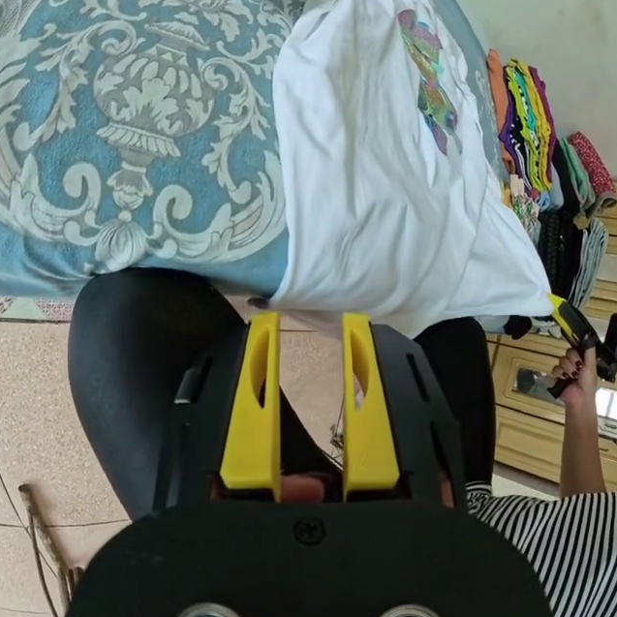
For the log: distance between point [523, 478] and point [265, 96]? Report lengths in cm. Approx. 219.1 cm
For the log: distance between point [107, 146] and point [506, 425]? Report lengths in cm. Approx. 208.2 cm
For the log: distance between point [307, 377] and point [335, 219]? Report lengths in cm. Approx. 88.3 cm
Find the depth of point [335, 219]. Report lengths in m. Approx. 0.203 m
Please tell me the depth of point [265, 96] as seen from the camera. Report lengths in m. Approx. 0.167 m
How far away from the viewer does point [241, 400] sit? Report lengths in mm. Approx. 79 mm
